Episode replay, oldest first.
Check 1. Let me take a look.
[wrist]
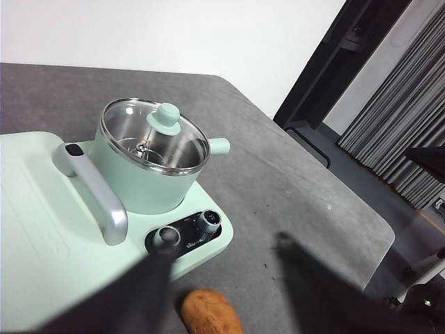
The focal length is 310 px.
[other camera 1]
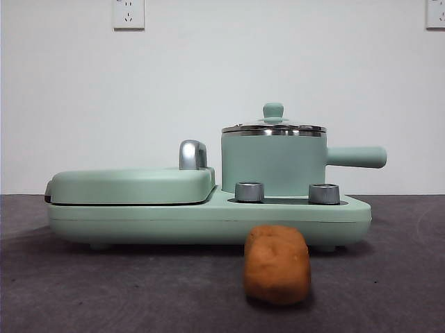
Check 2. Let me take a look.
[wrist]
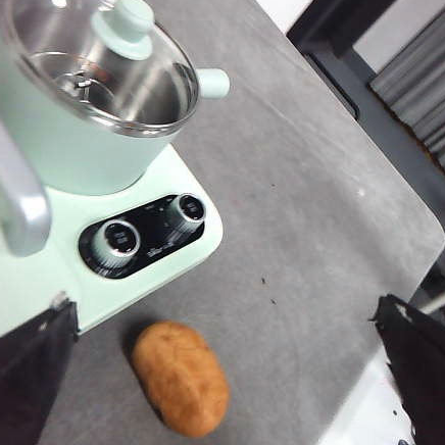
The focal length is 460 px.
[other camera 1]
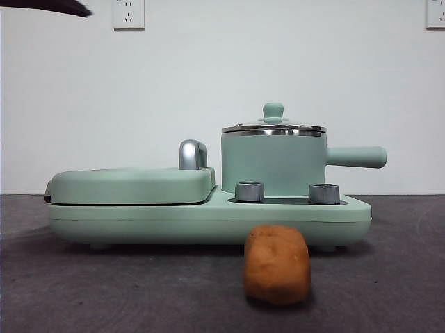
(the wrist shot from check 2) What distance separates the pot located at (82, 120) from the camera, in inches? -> 12.5
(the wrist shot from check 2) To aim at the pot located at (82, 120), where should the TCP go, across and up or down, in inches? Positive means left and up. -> (+4.0, +0.4)
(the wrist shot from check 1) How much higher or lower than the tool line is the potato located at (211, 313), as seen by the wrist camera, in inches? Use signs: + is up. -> -9.3
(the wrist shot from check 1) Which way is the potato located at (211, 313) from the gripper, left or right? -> left
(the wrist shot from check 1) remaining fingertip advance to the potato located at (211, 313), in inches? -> 7.9
